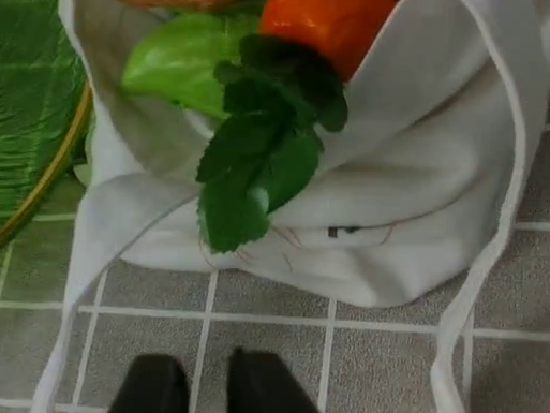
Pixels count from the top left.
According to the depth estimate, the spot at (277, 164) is three hundred seventeen millimetres from the camera.
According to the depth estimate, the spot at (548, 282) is three hundred seventy millimetres from the camera.
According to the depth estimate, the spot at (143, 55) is three hundred fifty-seven millimetres from the camera.
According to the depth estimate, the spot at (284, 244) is three hundred sixty-six millimetres from the camera.
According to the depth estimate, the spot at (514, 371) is three hundred fifty-eight millimetres from the camera.
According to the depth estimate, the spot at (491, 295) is three hundred seventy-two millimetres from the camera.
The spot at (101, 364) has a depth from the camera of three hundred ninety-five millimetres.
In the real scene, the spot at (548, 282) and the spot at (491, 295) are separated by twenty millimetres, point to point.
